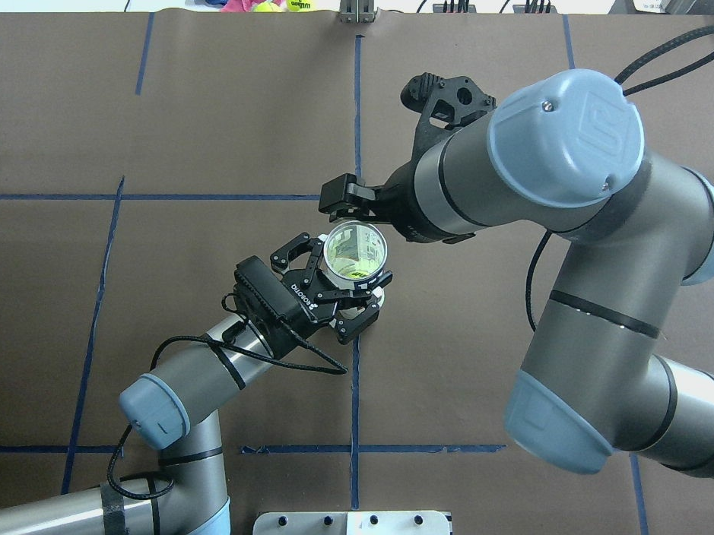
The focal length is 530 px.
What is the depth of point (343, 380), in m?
0.788
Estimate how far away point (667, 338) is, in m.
0.819
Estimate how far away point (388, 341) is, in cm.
81.7
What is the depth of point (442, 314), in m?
0.825
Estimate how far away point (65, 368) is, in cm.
79.2
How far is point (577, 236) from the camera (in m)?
0.358
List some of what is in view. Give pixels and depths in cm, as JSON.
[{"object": "steel cup", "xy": [676, 1], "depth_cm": 107.8}]
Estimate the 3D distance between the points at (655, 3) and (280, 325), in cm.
106.9
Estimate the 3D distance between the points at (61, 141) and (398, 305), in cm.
65.6
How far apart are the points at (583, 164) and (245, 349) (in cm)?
40.3
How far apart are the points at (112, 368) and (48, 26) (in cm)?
69.5
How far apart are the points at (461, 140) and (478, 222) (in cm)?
6.2
